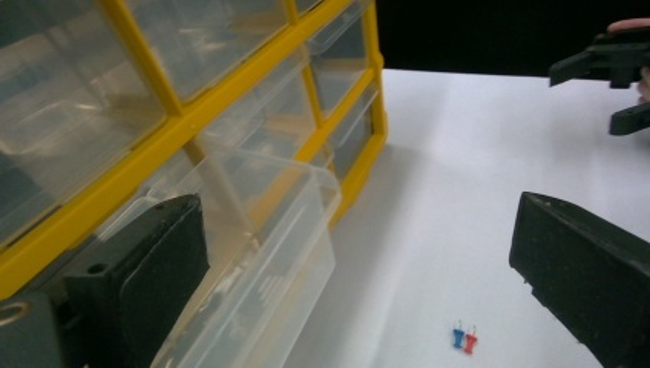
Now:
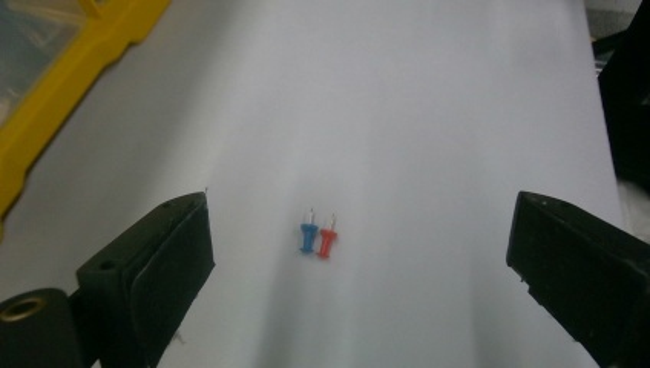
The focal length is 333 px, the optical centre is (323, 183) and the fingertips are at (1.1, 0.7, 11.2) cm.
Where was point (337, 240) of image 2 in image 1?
[477, 342]
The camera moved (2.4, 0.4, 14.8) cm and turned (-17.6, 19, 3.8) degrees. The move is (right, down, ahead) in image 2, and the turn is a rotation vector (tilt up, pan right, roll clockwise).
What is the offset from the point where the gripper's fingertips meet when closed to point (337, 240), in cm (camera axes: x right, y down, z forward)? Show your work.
Match in image 1: (477, 342)
Lens distortion: small, but the parallax is too slight for a reliable depth
Estimated depth ≈ 16.7 cm
Right of the camera = (x − centre x) × depth ÷ focal length = (337 − 323) × 16.7 ÷ 333 = 0.7 cm
Down from the camera = (y − centre y) × depth ÷ focal length = (240 − 183) × 16.7 ÷ 333 = 2.9 cm
Offset = (right, down, depth) − fingertips = (0.7, 2.9, 16.7) − (1.1, 0.7, 11.2) = (-0.4, 2.2, 5.5) cm
Between the fingers? no
